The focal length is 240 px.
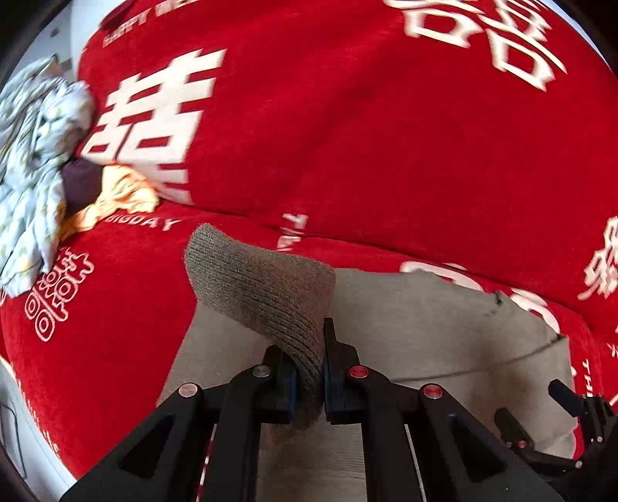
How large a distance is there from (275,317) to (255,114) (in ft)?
0.88

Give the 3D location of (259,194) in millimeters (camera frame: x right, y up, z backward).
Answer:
(-72, 97, -318)

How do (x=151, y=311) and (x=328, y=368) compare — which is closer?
(x=328, y=368)

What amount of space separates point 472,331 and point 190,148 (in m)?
0.45

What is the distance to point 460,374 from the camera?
19.3 centimetres

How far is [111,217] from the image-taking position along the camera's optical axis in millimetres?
347

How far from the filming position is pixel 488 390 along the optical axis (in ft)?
0.57

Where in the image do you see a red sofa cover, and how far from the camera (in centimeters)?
[386,154], 23.6 centimeters

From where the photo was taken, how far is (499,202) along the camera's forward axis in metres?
0.21

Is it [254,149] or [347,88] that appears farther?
[254,149]

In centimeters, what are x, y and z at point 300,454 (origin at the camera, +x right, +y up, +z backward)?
(-0.8, -14.8, -14.1)

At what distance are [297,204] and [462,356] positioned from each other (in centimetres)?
28.4

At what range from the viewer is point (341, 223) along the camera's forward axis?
1.027ft

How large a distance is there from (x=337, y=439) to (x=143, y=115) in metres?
0.53

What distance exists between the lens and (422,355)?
21.2 cm

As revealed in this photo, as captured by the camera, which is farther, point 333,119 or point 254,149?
point 254,149

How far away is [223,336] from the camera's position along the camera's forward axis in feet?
0.72

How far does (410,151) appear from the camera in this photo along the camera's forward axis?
225 mm
